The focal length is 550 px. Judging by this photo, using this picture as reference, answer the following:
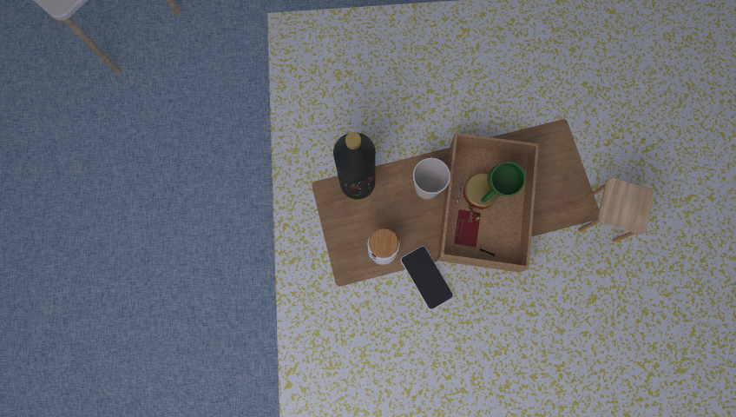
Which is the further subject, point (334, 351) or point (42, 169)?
point (42, 169)

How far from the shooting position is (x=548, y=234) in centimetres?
133.4

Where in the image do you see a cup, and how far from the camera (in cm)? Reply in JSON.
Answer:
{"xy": [430, 177], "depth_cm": 136.4}

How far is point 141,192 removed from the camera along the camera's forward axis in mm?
2325

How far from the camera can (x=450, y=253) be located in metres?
1.32

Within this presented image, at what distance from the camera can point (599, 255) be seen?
4.336ft

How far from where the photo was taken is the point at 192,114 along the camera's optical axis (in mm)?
2401

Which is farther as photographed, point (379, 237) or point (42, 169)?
point (42, 169)

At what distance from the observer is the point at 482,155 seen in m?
1.38

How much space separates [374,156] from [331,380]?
52.7cm

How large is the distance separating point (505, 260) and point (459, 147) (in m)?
0.30

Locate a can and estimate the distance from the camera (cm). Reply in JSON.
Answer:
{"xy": [478, 191], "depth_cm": 132.0}

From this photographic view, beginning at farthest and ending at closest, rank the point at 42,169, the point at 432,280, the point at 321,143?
1. the point at 42,169
2. the point at 321,143
3. the point at 432,280

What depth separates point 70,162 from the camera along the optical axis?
7.734 ft

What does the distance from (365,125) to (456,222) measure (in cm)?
33.7

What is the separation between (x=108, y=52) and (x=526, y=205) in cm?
204.7

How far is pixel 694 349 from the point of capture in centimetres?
127.2

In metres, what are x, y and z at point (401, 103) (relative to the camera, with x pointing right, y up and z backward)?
(0.086, 0.269, -1.413)

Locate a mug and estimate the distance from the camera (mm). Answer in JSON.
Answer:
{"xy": [504, 180], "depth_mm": 1311}

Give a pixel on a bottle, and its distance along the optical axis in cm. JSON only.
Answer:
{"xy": [355, 164], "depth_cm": 111.3}

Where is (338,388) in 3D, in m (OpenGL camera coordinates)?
(-0.067, -0.413, -1.260)
